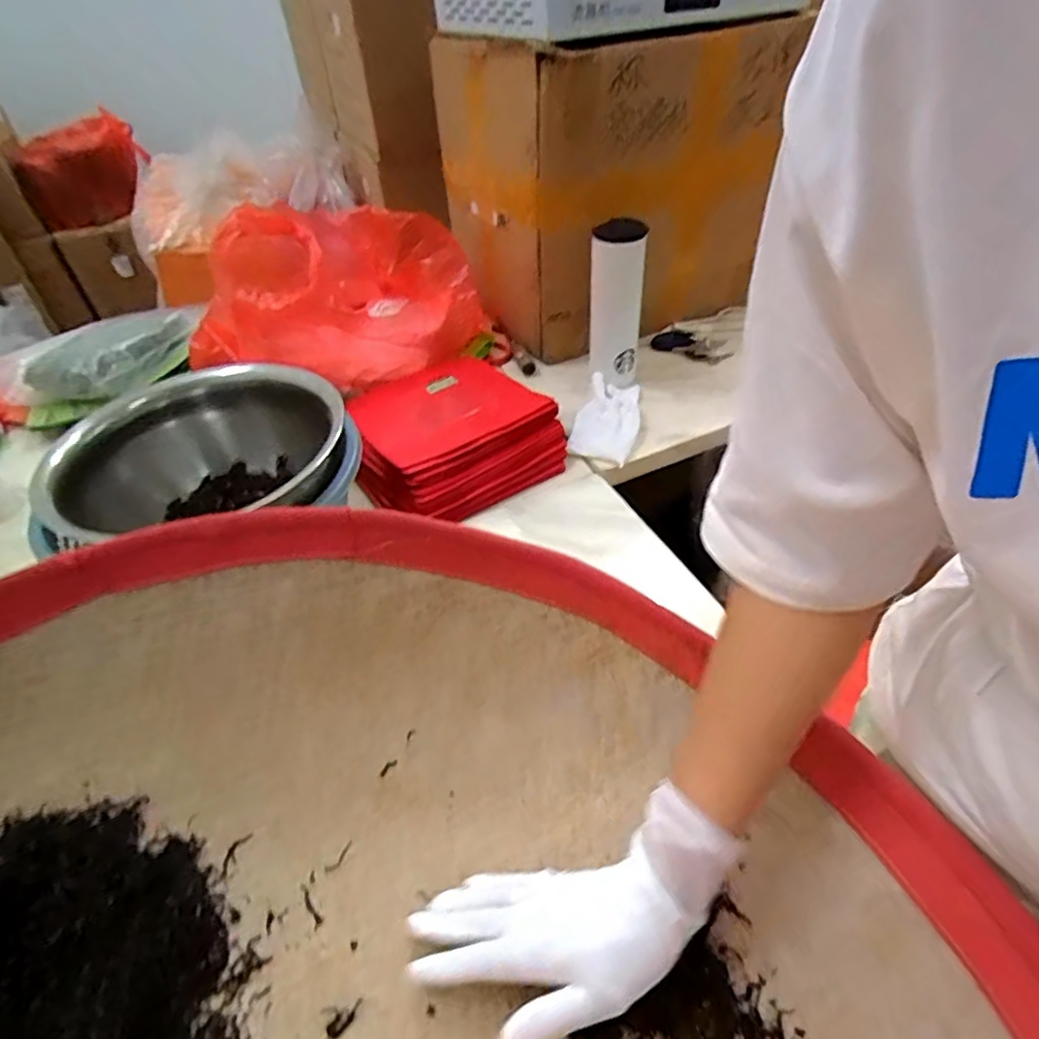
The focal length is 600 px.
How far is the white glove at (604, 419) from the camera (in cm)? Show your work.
Opposite edges: (636, 384), (610, 464)
Real size ~ 11.4 cm
Size in the image = sqrt((636 - 610)**2 + (464 - 384)**2) = 84 px
Depth = focal length * real size / size in the image = 600 * 11.4 / 84 = 81.4 cm
